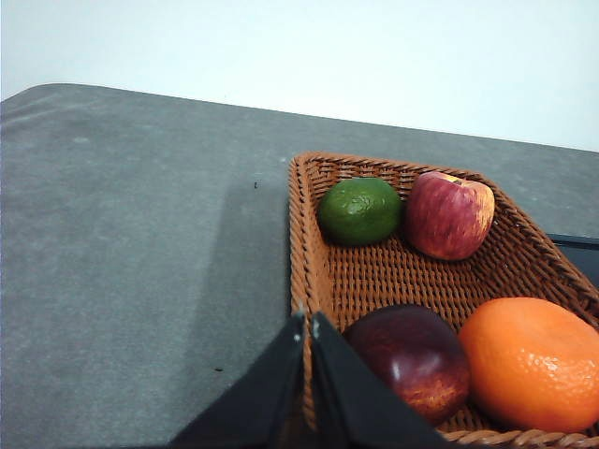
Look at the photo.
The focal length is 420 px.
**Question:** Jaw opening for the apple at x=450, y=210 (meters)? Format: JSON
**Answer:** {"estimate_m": 0.068}

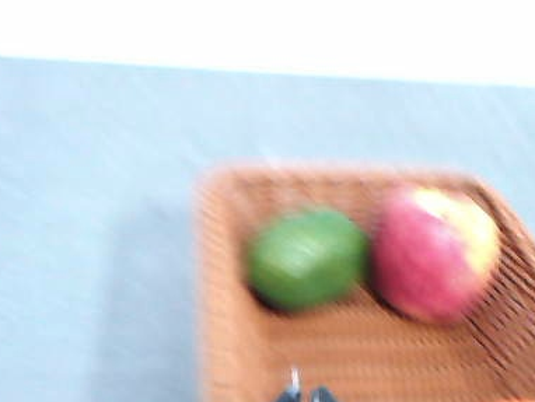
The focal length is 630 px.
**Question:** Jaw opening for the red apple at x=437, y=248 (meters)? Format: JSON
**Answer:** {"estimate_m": 0.069}

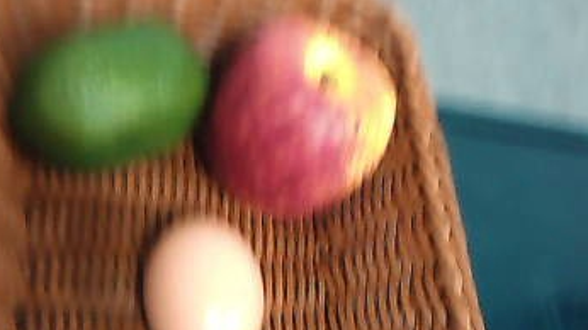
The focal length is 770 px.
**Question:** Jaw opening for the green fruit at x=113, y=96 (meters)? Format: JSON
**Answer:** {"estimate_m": 0.048}

